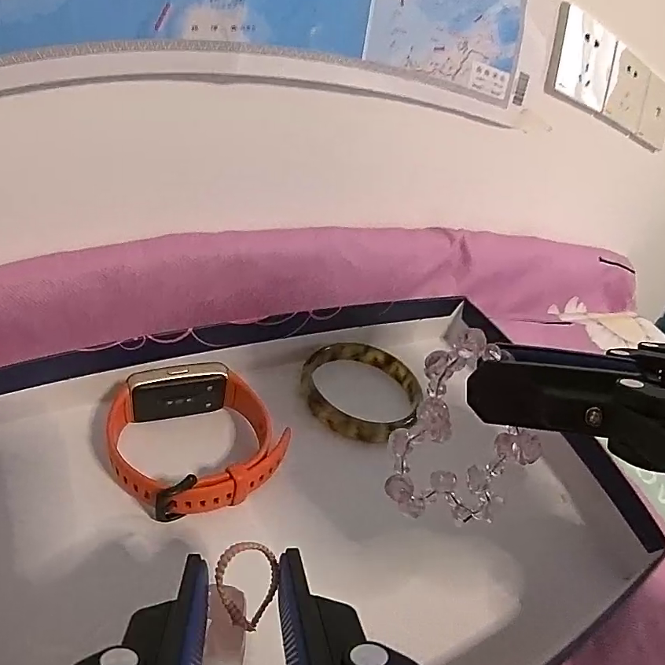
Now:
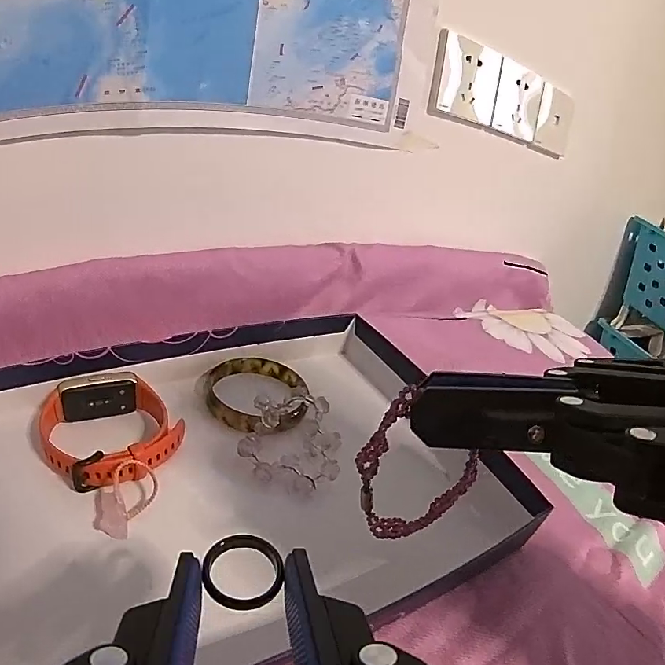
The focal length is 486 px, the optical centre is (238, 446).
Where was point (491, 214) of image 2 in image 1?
[592, 207]
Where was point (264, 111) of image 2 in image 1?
[381, 69]
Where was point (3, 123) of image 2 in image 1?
[59, 59]
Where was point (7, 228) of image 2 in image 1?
[62, 192]
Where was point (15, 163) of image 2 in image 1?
[74, 110]
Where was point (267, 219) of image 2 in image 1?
[376, 196]
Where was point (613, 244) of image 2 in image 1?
out of view
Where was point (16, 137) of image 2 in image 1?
[76, 77]
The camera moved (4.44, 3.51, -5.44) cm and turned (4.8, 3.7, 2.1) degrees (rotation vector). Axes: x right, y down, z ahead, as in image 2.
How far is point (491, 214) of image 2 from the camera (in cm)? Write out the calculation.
Same point in image 1: (592, 207)
Lens distortion: too large to triangulate
Depth ≈ 45.3 cm
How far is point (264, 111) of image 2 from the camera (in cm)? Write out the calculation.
Same point in image 1: (381, 69)
Lens distortion: too large to triangulate
Depth ≈ 29.4 cm
